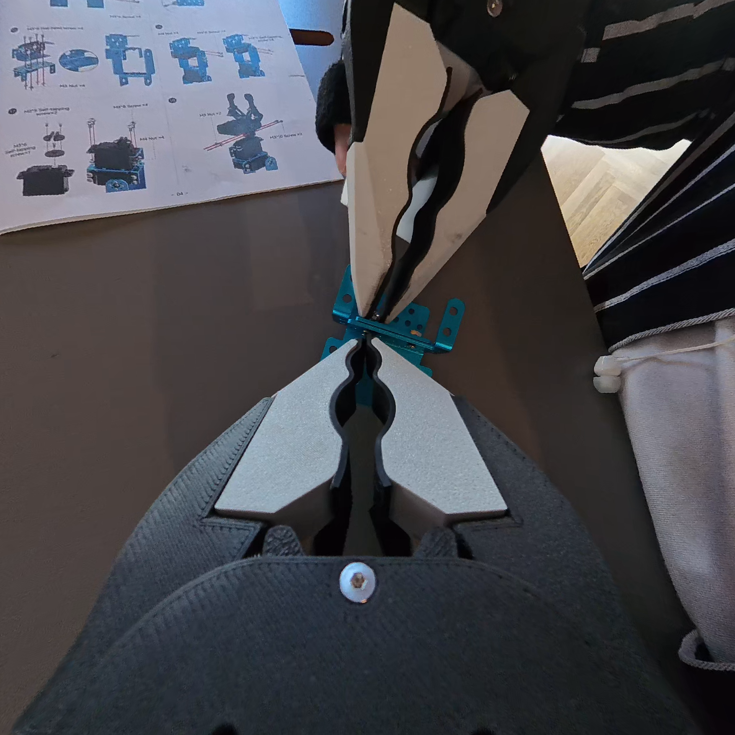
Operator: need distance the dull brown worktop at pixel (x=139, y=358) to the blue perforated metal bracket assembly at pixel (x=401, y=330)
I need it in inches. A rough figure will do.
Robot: Approximately 5 inches.
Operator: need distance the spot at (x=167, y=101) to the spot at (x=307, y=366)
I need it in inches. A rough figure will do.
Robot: Approximately 9 inches.
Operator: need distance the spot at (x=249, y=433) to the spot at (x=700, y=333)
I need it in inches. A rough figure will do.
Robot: Approximately 8 inches.
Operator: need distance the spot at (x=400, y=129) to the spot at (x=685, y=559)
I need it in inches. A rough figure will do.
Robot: Approximately 8 inches.
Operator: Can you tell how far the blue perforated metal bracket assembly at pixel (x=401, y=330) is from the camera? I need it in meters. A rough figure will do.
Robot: Approximately 0.15 meters.
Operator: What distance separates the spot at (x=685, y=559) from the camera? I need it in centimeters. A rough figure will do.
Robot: Approximately 14 centimeters.
